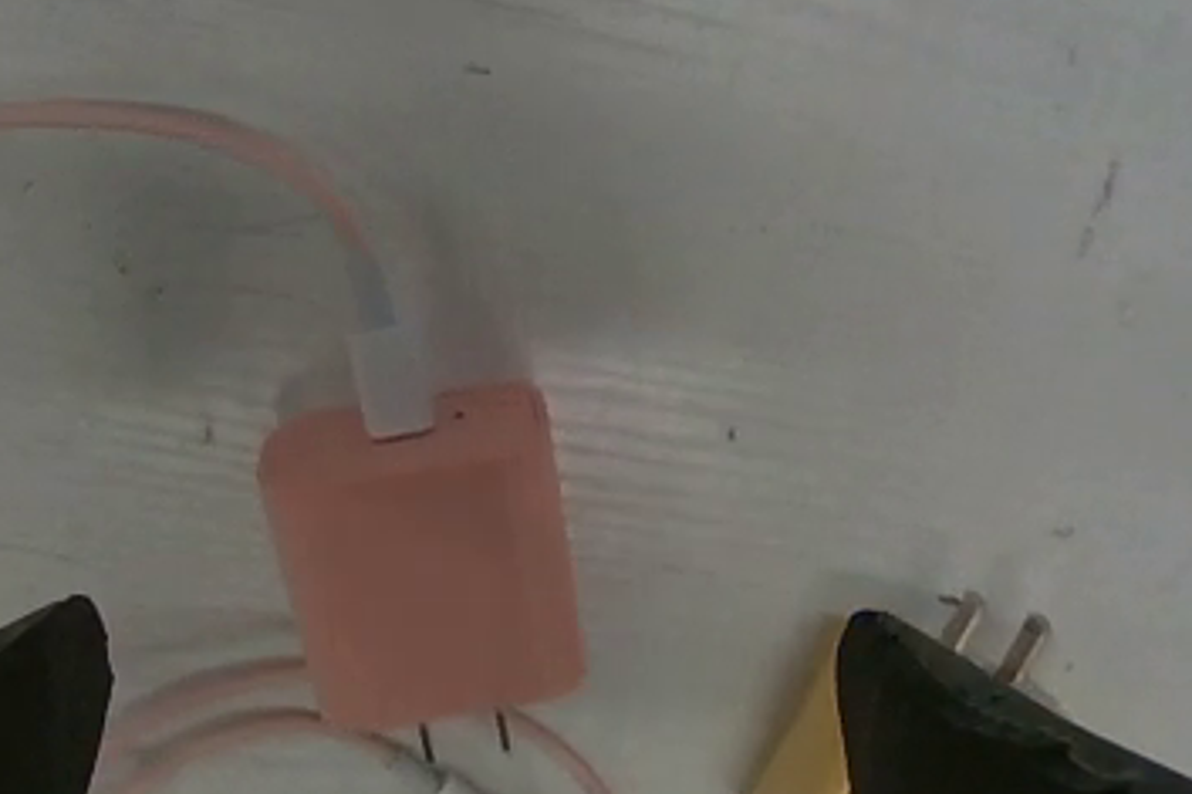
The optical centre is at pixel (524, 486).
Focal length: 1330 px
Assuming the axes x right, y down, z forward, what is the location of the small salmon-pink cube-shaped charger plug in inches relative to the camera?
(-0.6, 0.3, 7.3)

